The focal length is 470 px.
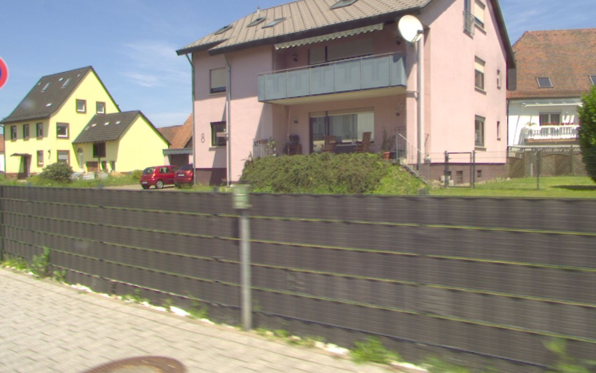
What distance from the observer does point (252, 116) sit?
22.7 m

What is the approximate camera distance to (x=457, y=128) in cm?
2093

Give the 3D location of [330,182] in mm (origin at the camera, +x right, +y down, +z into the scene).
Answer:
(1172, -119, 16642)

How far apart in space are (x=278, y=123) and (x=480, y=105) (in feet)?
34.0

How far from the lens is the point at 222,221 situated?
440cm

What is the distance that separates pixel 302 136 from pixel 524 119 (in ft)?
81.5

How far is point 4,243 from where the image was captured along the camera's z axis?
770cm

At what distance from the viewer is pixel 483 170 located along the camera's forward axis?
80.1 ft

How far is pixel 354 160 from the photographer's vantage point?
16794 mm

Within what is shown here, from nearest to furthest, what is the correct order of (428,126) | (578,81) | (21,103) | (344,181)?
(344,181) < (428,126) < (578,81) < (21,103)

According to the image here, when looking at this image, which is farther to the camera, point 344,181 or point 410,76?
point 410,76

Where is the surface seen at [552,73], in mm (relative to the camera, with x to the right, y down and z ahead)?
(22204, -9452, 39886)

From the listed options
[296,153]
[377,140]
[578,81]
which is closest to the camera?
[377,140]

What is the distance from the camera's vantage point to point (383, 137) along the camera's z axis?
19.6m

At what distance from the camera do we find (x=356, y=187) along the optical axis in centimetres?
1573

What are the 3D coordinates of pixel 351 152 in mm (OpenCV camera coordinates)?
(2296, -1388, 19972)

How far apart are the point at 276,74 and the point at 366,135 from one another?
5421mm

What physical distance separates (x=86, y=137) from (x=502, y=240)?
178 feet

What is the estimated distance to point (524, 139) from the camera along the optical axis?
38399 mm

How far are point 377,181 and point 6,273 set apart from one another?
1172 centimetres

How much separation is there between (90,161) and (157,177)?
25816 millimetres

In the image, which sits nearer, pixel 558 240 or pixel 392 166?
pixel 558 240
